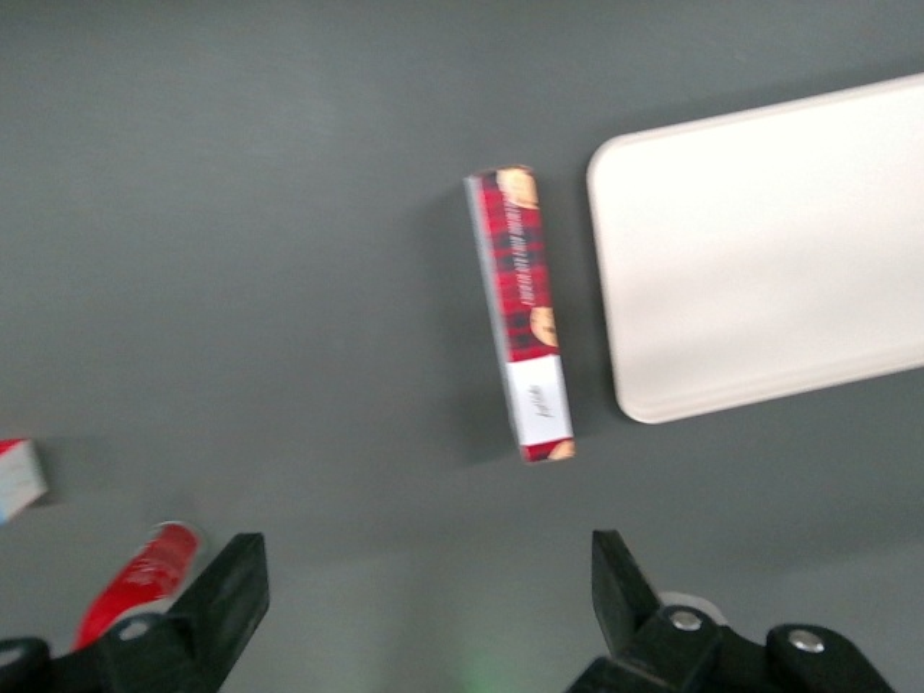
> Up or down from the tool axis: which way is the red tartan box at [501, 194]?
The gripper should go up.
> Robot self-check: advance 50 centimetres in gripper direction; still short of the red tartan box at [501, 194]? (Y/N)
N
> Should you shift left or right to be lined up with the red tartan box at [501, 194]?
Pretty sure it's right.
